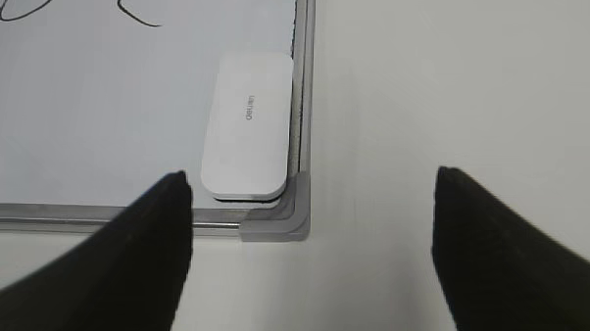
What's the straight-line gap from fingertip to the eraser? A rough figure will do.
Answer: approx 24cm
